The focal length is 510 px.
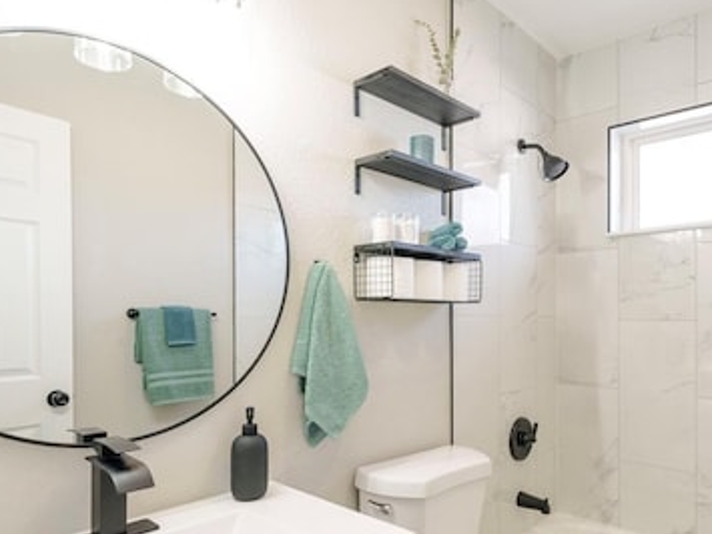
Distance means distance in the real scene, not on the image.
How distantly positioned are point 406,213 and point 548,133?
1.14 meters

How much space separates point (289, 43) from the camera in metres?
1.47

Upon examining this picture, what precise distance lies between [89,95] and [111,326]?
460mm

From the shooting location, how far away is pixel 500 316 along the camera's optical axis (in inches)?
80.4

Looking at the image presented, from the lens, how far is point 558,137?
7.99 ft

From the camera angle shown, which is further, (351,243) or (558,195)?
(558,195)

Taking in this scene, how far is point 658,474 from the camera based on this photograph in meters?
1.92

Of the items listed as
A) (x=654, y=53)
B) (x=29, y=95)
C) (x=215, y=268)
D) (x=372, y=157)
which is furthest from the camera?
(x=654, y=53)

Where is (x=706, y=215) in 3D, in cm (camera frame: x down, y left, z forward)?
(-22, -150, 200)

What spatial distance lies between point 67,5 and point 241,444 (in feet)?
3.10

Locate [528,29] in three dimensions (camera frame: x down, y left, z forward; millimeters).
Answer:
(-1039, -781, 2274)

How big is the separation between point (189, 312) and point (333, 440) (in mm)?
542

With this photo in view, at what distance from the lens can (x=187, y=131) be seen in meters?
1.25

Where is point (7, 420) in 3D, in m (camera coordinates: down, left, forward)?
(0.28, 0.61, 0.98)

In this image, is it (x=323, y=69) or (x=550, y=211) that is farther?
(x=550, y=211)

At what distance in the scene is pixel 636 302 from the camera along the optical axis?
2064 millimetres

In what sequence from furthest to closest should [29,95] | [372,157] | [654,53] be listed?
[654,53]
[372,157]
[29,95]

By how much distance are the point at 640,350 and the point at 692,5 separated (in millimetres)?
1422

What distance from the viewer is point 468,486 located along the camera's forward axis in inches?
57.1

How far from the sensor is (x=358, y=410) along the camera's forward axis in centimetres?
144

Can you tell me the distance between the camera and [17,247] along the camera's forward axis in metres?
1.02

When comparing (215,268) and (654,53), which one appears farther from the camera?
(654,53)

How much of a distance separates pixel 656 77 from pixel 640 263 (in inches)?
31.8
